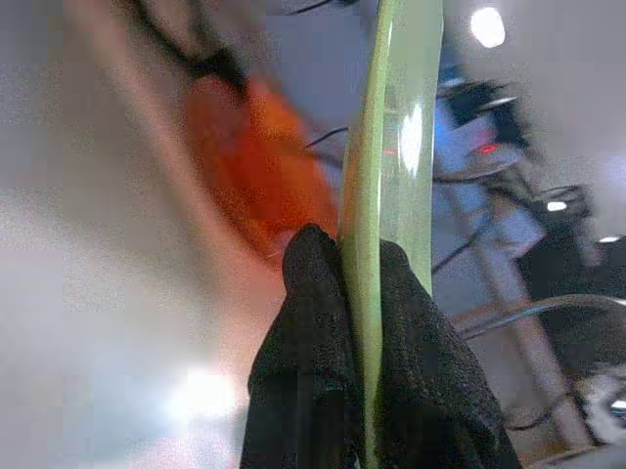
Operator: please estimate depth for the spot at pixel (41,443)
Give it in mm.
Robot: Maybe 112 millimetres.
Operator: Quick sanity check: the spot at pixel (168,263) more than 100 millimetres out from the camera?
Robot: yes
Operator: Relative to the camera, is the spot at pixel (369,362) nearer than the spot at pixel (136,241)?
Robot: yes
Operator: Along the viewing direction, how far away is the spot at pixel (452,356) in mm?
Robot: It's about 61 millimetres away.
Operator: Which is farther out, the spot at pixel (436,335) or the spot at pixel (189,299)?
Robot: The more distant is the spot at pixel (189,299).
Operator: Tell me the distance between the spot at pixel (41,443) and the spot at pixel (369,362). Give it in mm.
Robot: roughly 107 millimetres
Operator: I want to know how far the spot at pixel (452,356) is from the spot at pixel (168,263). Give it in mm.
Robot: roughly 176 millimetres
